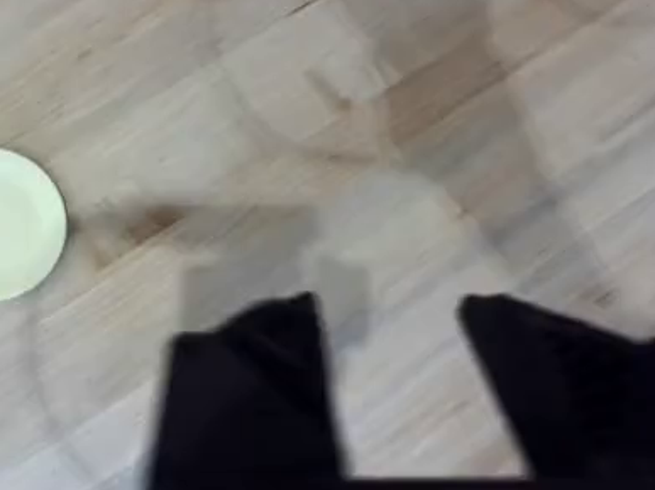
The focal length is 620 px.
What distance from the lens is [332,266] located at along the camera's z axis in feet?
1.623

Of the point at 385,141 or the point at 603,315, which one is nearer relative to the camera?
the point at 385,141

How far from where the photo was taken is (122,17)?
466mm

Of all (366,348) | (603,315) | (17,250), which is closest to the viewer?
(17,250)

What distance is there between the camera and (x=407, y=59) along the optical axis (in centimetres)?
51.6

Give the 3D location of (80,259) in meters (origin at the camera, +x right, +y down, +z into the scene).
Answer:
(-0.188, 0.011, 0.450)

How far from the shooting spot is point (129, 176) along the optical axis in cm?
46.2

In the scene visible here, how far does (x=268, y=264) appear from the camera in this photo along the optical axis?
48.3 cm

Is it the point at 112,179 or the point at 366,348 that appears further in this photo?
the point at 366,348

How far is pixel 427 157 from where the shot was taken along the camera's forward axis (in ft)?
1.694

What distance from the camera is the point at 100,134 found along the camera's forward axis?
0.458 m

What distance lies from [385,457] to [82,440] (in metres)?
0.238

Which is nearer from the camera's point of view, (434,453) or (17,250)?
(17,250)

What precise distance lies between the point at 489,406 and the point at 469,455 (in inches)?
1.70

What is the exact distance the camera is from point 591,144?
0.549 meters

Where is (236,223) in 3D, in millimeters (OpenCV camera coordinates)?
(-72, -17, 479)

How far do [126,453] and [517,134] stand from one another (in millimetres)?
405

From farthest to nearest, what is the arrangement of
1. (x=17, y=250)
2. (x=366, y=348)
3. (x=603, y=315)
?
1. (x=603, y=315)
2. (x=366, y=348)
3. (x=17, y=250)

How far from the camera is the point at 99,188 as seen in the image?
17.95 inches

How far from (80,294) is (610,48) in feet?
1.575

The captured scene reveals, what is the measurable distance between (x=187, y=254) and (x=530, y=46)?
0.331 metres

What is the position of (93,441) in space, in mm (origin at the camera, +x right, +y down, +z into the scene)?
(-177, 150, 447)

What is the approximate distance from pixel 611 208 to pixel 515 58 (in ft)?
0.490
